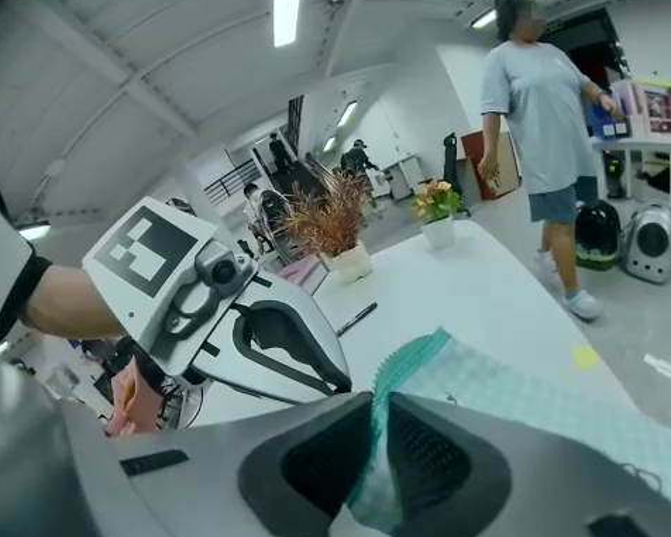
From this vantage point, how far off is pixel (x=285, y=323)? 165 millimeters
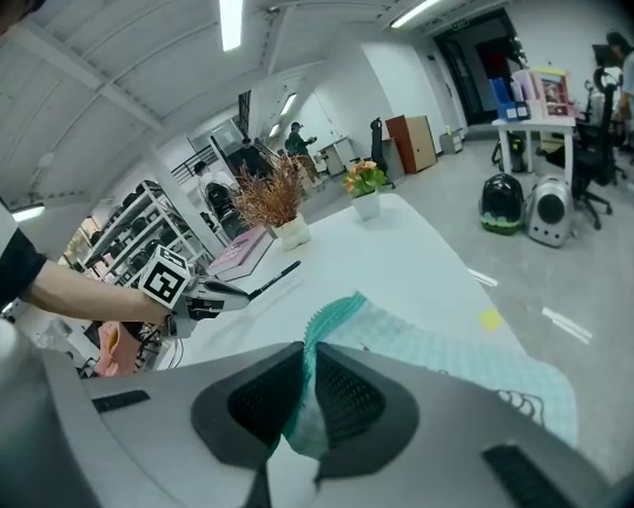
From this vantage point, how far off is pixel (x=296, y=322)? 283 millimeters
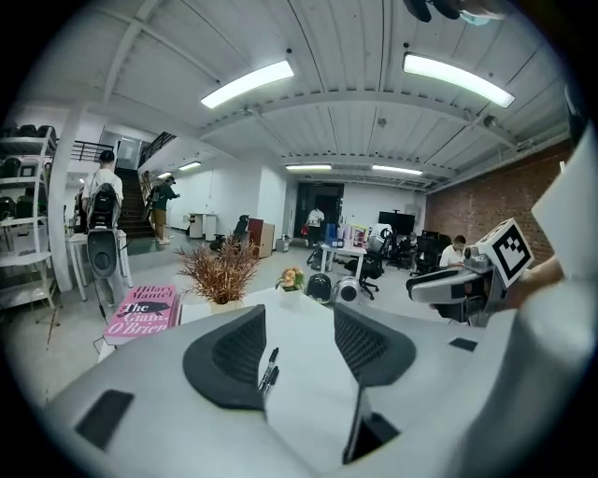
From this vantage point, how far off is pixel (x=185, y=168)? 3466 millimeters
